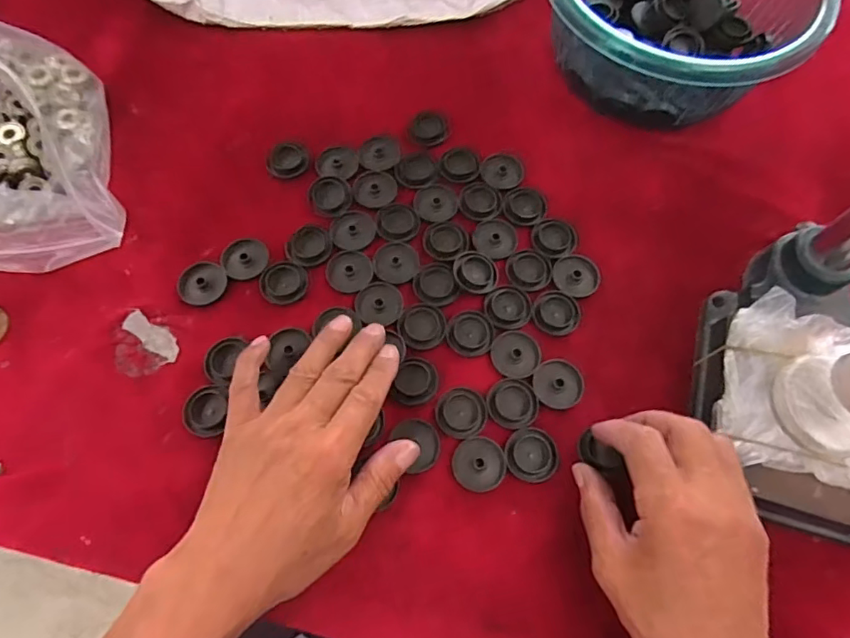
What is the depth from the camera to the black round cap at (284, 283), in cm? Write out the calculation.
Edges: (259, 283), (308, 283)
Real size across the view ≈ 3.5 cm
Size in pixels = 308 − 259 = 49 px
Focal length ≈ 540 px
Distance = focal length × real size / size in pixels = 540 × 3.5 / 49 = 38.6 cm
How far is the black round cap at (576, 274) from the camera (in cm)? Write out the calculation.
Edges: (552, 276), (600, 276)
Real size across the view ≈ 3.5 cm
Size in pixels = 600 − 552 = 48 px
Distance = focal length × real size / size in pixels = 540 × 3.5 / 48 = 39.4 cm
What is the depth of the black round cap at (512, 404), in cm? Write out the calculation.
Edges: (487, 405), (538, 405)
Real size across the view ≈ 3.4 cm
Size in pixels = 538 − 487 = 51 px
Distance = focal length × real size / size in pixels = 540 × 3.4 / 51 = 36.0 cm
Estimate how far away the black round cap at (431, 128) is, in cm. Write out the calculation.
Edges: (408, 128), (448, 128)
Real size across the view ≈ 3.2 cm
Size in pixels = 448 − 408 = 40 px
Distance = focal length × real size / size in pixels = 540 × 3.2 / 40 = 43.2 cm
